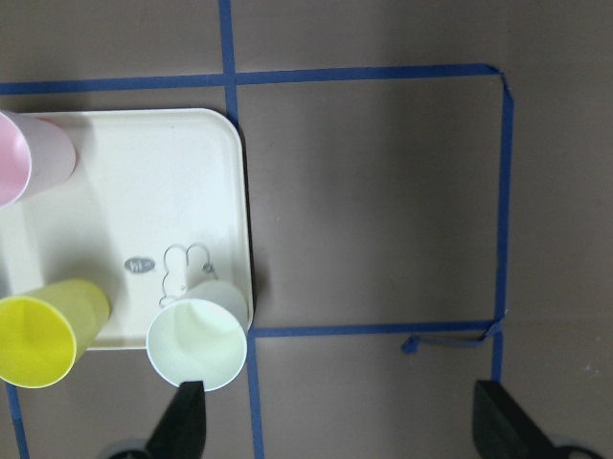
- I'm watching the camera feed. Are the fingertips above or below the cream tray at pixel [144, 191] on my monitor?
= below
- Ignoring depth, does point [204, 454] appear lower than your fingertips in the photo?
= yes
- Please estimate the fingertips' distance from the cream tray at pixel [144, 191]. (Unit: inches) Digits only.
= 11.9
